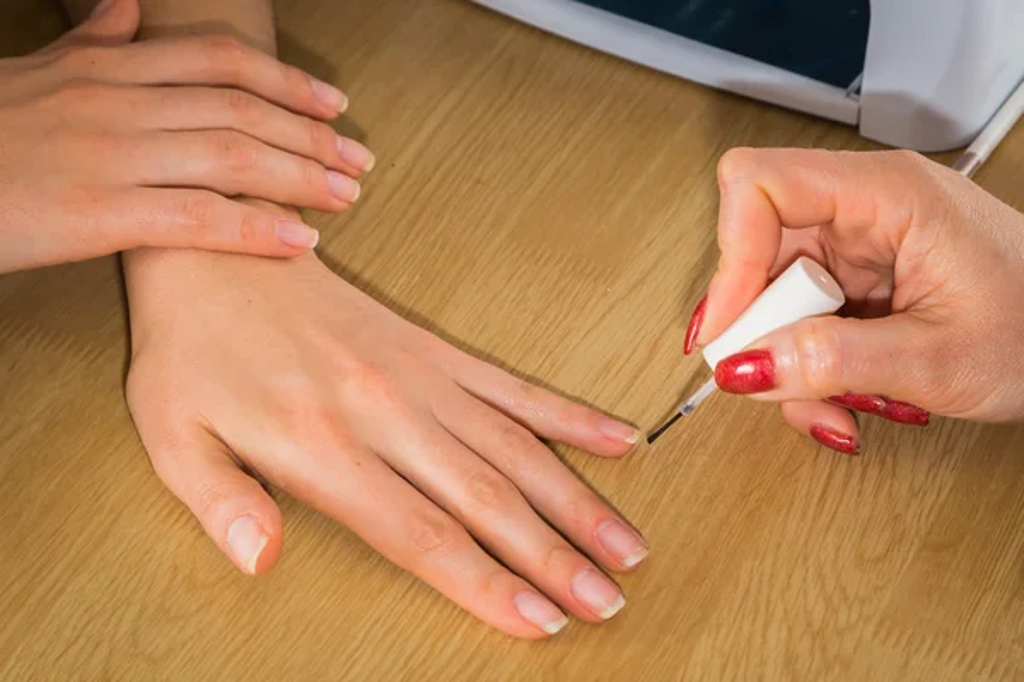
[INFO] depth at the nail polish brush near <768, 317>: 57.4 cm
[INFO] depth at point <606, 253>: 68.5 cm
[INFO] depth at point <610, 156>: 71.1 cm
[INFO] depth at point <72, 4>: 74.6 cm
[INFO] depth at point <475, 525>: 63.3 cm
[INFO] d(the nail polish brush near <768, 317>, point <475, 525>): 12.4 cm
